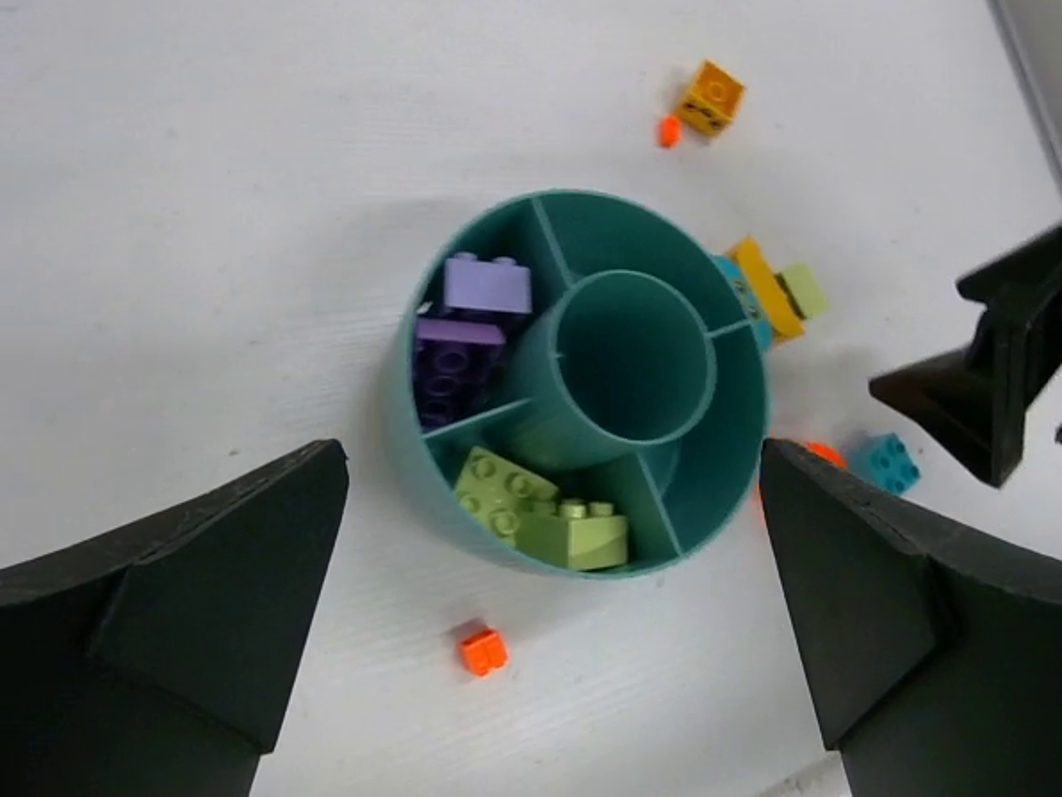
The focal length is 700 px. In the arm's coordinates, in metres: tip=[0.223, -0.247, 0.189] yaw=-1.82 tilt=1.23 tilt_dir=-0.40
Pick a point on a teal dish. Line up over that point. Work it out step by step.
Teal dish: at (407, 450)
Where the gripper would land: (442, 510)
Gap right in the picture ~ -0.012 m
Gap up in the picture ~ 0.023 m
Picture right, in the arm's axes = (cos(yaw), sin(yaw)) = (cos(-1.82), sin(-1.82)) = (-0.247, -0.969)
Picture up, in the arm's axes = (-sin(yaw), cos(yaw)) = (0.969, -0.247)
Move = gap right * picture right + gap up * picture up = -0.012 * (-0.247, -0.969) + 0.023 * (0.969, -0.247) = (0.025, 0.006) m
New position = tip + move = (0.223, -0.247) + (0.025, 0.006) = (0.248, -0.241) m
Distance to move = sqrt(0.025**2 + 0.006**2) = 0.026 m
Lined up before moving (within 0.02 m)? 0.026 >= 0.02, so no
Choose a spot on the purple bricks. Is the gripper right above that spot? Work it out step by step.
Purple bricks: at (460, 355)
Where the gripper would land: (442, 510)
Gap right in the picture ~ 0.004 m
Gap up in the picture ~ 0.058 m
Picture right, in the arm's axes = (cos(yaw), sin(yaw)) = (cos(-1.82), sin(-1.82)) = (-0.247, -0.969)
Picture up, in the arm's axes = (-sin(yaw), cos(yaw)) = (0.969, -0.247)
Move = gap right * picture right + gap up * picture up = 0.004 * (-0.247, -0.969) + 0.058 * (0.969, -0.247) = (0.055, -0.018) m
New position = tip + move = (0.223, -0.247) + (0.055, -0.018) = (0.278, -0.265) m
Distance to move = sqrt(0.055**2 + (-0.018)**2) = 0.058 m
Lined up (within 0.02 m)? 0.058 >= 0.02, so no
